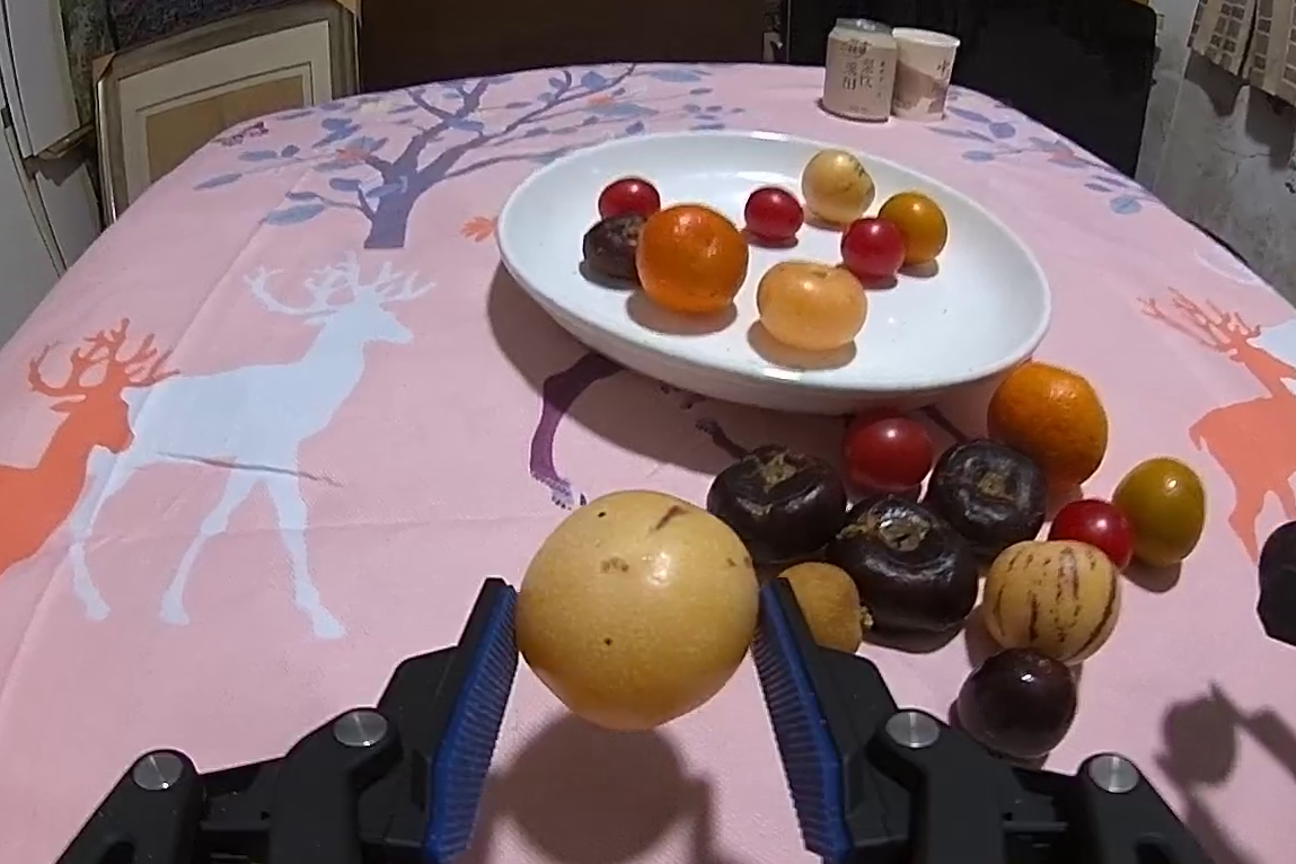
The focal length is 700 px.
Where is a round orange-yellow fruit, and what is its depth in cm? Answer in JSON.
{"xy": [641, 592], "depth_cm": 10.7}
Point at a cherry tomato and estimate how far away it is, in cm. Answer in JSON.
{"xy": [1092, 521], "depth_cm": 18.1}
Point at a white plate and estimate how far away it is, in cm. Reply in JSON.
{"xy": [960, 323], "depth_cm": 29.4}
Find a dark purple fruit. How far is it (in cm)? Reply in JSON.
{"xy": [778, 501], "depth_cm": 19.3}
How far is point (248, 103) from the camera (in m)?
1.148
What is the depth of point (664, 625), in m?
0.106
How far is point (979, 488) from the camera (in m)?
0.201
